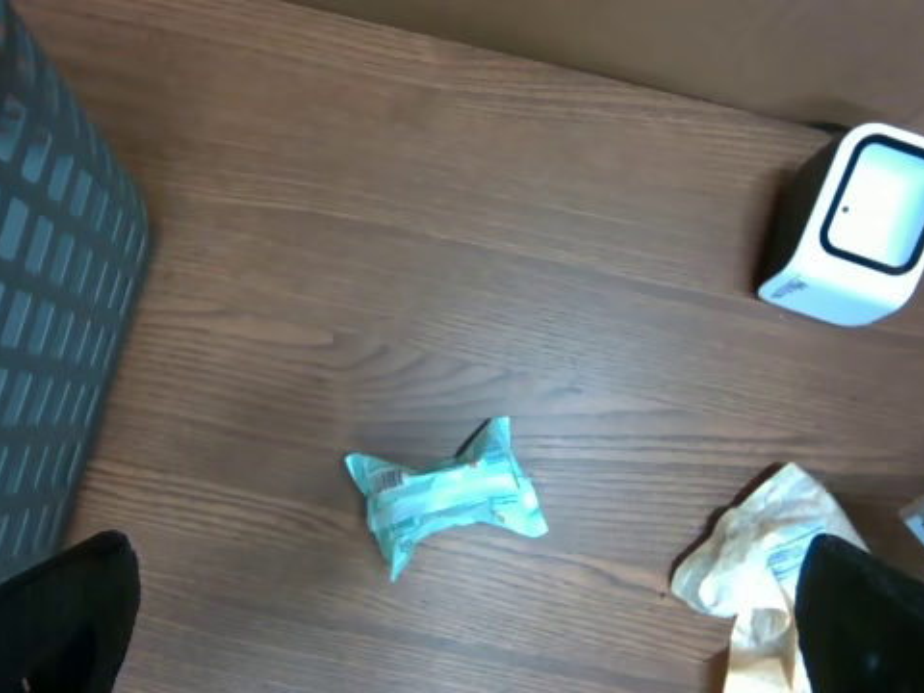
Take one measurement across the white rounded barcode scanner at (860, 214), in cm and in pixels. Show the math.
True span ≈ 13.5 cm
Endpoints: (816, 316), (898, 129)
Span in the image = √((898 - 816)² + (316 - 129)²) = 204 px
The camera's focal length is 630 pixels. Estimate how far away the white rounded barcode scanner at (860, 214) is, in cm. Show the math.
Distance = focal length · true span / span in the image = 630 · 13.5 / 204 = 41.7 cm
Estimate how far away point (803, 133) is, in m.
0.515
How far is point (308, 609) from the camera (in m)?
0.429
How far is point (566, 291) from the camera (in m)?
0.479
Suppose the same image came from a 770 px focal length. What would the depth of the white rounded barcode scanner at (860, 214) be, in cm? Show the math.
Distance = focal length · true span / span in the image = 770 · 13.5 / 204 = 51.0 cm
